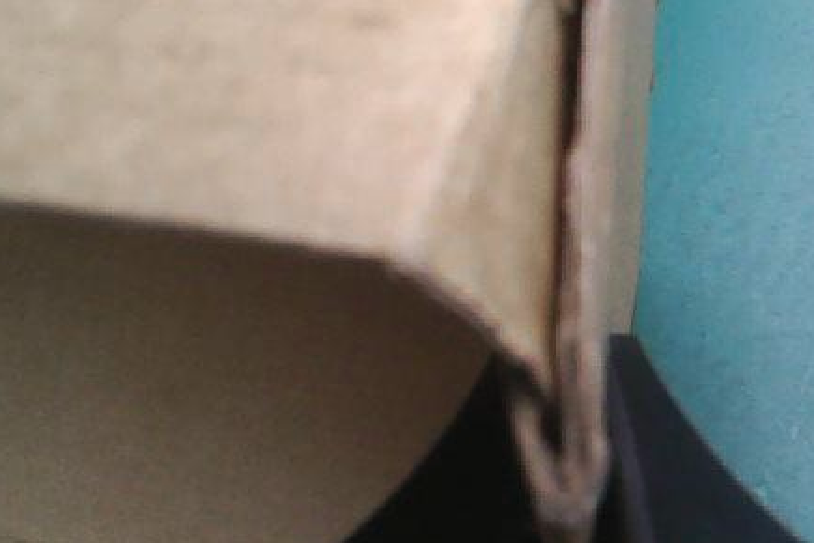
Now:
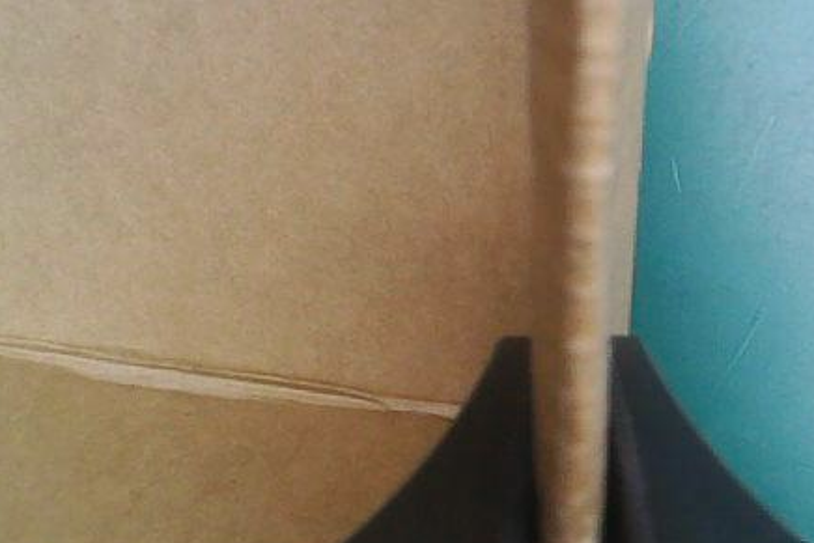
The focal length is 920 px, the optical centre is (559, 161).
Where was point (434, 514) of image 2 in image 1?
on the gripper
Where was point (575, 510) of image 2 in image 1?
moved
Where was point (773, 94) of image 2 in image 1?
out of view
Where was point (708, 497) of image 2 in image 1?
on the gripper
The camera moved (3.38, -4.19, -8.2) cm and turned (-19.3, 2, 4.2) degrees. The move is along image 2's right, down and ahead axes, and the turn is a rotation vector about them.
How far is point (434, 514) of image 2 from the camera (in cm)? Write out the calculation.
In image 1: it moves with the camera, so can't triangulate
Depth ≈ 7.8 cm
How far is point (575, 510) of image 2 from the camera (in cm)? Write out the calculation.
In image 1: it moved, so can't triangulate
Depth ≈ 9.7 cm
